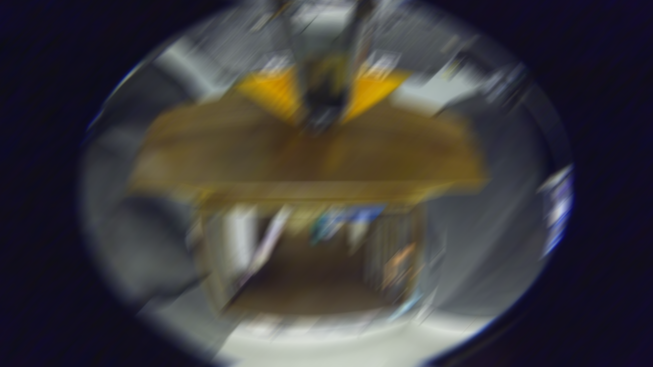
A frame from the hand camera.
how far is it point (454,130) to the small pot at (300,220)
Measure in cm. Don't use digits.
Fifty-six centimetres.
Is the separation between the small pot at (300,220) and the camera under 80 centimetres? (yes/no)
Yes.
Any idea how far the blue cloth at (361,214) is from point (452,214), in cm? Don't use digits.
Seventy-nine centimetres.
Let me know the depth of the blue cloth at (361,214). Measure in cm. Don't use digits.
Fifty-six centimetres.
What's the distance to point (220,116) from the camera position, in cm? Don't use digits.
Fifteen centimetres.
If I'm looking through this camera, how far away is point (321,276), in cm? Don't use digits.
Sixty-two centimetres.
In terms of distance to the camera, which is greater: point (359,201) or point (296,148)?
Point (359,201).
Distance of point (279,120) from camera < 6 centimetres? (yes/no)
No.
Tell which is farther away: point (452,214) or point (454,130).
Point (452,214).
